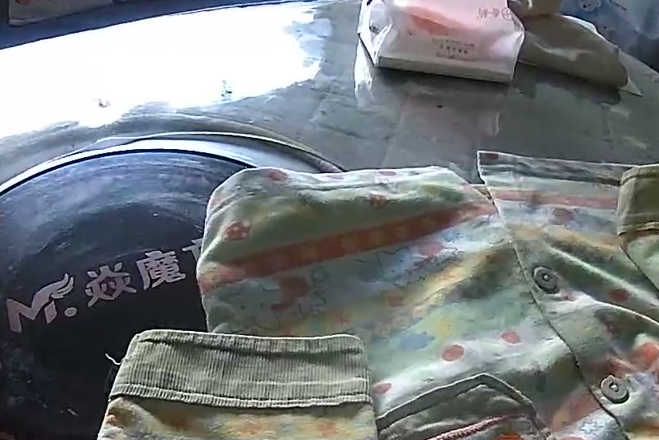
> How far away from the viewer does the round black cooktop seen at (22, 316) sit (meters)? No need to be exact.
Roughly 0.24 m
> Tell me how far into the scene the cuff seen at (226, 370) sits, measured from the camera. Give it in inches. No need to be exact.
Roughly 9 in
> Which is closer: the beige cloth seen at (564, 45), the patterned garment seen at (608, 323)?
The patterned garment
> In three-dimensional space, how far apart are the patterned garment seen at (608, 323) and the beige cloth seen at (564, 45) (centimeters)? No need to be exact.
Roughly 39 cm
